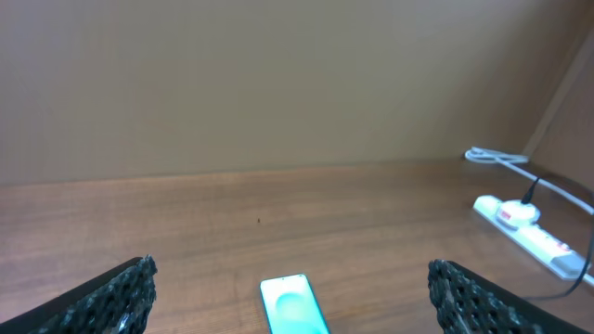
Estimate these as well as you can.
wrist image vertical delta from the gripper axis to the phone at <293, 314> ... 10.2 inches down
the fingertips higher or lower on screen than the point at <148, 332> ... higher
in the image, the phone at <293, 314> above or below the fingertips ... below
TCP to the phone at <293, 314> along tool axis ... 7.4 inches
